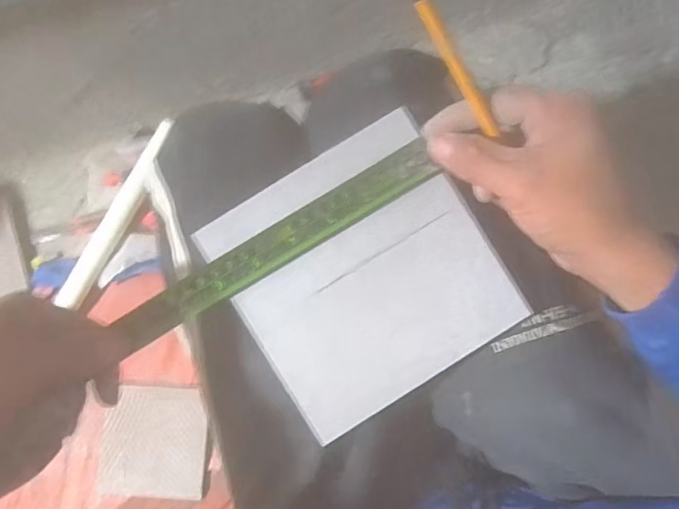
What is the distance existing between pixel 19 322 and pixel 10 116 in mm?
508

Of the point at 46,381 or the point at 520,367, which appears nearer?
the point at 46,381

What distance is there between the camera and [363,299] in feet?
1.048

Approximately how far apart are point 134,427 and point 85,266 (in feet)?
0.779

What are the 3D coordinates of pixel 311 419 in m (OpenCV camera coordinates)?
(-0.017, 0.099, 0.318)

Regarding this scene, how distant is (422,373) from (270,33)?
476 mm

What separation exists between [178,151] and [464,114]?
0.614 feet

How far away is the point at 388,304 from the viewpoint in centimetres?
32.0

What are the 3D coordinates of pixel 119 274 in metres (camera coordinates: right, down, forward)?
(-0.318, 0.029, 0.776)

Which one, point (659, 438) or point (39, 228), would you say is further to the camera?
point (39, 228)

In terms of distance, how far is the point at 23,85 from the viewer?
61.2 cm

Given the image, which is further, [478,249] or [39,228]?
[39,228]

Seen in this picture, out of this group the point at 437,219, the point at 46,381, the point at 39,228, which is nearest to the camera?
the point at 46,381

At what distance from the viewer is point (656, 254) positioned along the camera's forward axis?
0.257 meters

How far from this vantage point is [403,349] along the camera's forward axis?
1.046 feet

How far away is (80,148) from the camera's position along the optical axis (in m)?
0.768

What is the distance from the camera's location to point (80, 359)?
295mm

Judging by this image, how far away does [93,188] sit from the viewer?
2.698 ft

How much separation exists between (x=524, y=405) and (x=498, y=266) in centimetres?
9.3

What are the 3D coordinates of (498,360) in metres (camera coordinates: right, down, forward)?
(0.100, 0.066, 0.332)

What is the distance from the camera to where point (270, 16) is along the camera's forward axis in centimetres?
61.2

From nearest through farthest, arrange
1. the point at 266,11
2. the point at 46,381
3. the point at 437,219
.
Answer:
the point at 46,381, the point at 437,219, the point at 266,11

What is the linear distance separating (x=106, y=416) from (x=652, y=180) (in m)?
0.853
